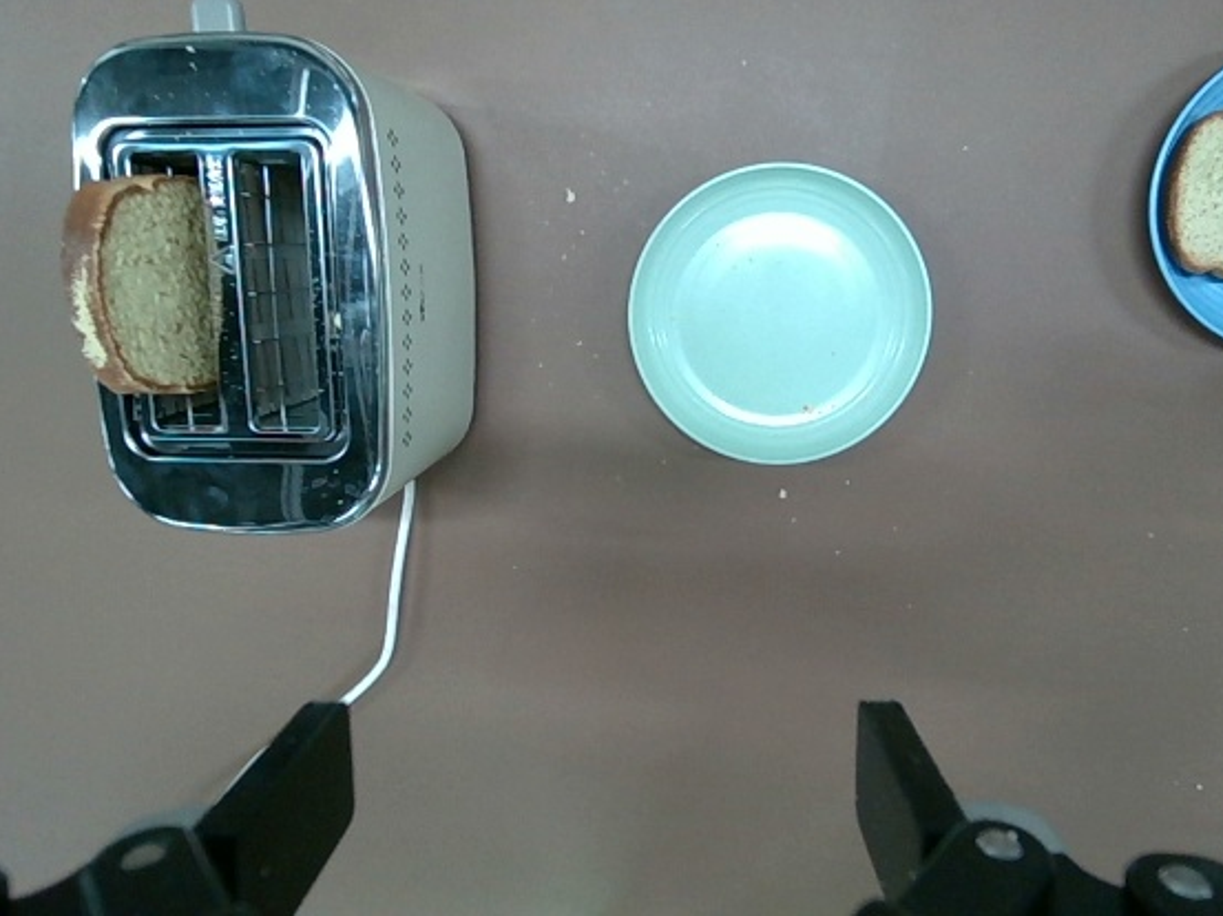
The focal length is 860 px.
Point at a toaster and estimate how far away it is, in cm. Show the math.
Location: (328, 169)
Edges: (256, 33), (306, 530)
Span in the image = √((306 − 256)² + (530 − 33)²) = 500 px
Real span ≈ 24.4 cm
Depth = focal length × real span / span in the image = 860 × 24.4 / 500 = 42.0 cm
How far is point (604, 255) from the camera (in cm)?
59.0
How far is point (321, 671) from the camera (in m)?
0.653
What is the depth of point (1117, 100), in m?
0.556
